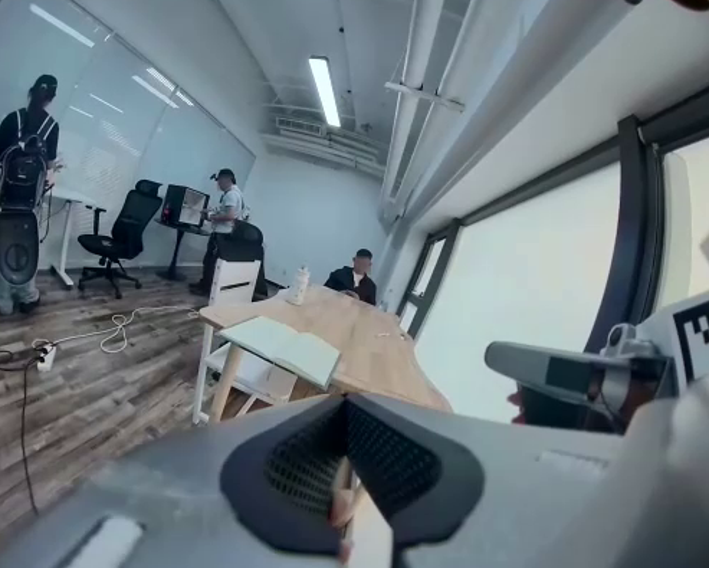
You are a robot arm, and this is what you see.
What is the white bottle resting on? The white bottle is on the wooden table.
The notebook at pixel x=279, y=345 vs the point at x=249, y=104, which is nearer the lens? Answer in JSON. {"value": "notebook at pixel x=279, y=345"}
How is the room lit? Brightly, by ceiling lights and window daylight
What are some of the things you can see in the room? People, wooden table, open notebook, white bottle, office chairs, backpack, cables, windows
